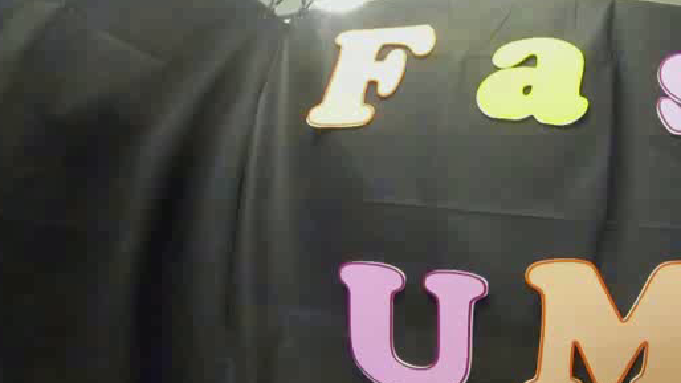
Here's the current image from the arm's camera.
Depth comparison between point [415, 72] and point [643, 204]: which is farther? point [415, 72]
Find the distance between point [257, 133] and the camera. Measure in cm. 102.2
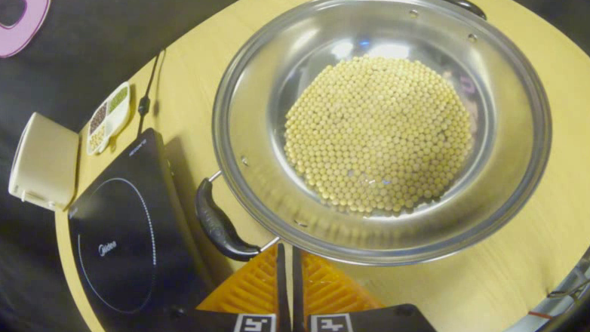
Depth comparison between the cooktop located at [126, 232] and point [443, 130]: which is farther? cooktop located at [126, 232]
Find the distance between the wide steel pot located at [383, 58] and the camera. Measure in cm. 20.9
